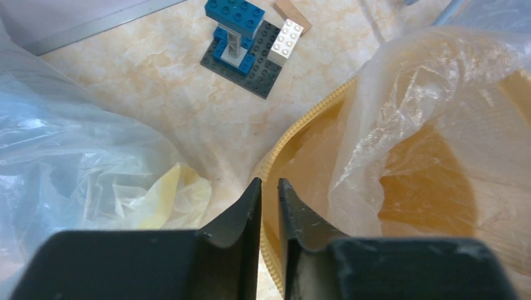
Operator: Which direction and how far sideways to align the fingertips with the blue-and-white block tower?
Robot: 0.037 m to the left.
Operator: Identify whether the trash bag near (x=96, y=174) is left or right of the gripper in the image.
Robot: Left.
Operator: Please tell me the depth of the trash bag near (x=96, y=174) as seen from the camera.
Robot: 0.262 m.
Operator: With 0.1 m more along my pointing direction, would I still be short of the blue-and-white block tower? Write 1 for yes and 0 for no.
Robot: 1
